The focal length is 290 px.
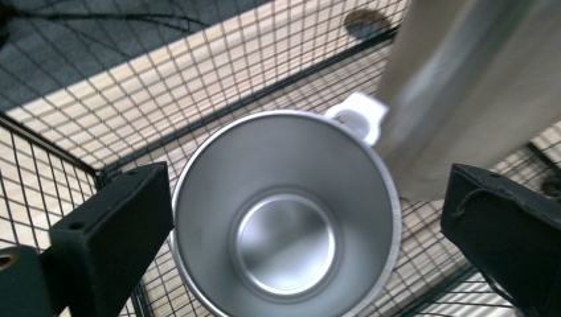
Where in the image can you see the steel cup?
(285, 223)

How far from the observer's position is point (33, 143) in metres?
0.175

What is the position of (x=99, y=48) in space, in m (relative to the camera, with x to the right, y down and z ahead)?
(-0.702, -0.431, 1.107)

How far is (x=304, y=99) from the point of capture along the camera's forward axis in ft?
0.856

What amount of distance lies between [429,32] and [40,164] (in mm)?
299

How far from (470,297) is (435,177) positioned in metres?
0.092

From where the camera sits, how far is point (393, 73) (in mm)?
149

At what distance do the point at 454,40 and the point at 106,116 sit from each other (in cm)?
27.3

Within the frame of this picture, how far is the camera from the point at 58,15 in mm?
1176

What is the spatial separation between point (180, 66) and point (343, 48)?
16.2 cm

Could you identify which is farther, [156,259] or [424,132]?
[156,259]

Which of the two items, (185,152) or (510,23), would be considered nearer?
(510,23)

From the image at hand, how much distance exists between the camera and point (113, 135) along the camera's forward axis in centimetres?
25.3

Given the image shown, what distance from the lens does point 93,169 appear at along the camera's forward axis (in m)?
0.226

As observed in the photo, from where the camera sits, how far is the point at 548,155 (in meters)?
0.233

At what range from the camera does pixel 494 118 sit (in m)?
0.122

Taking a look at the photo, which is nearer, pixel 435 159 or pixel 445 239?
pixel 435 159

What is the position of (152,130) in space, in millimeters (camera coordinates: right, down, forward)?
(-113, -25, 253)
